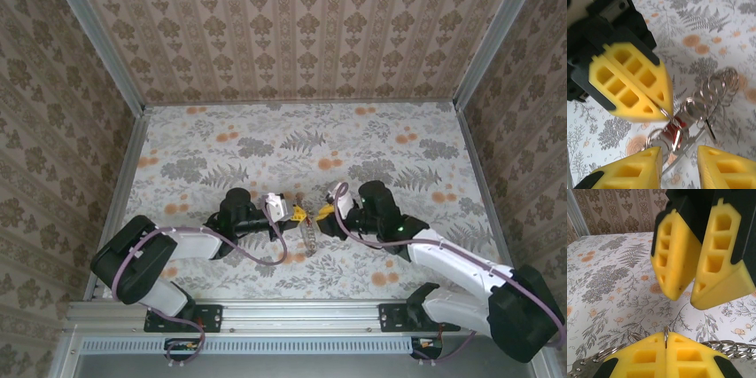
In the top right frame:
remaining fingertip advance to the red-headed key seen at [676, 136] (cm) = 2.4
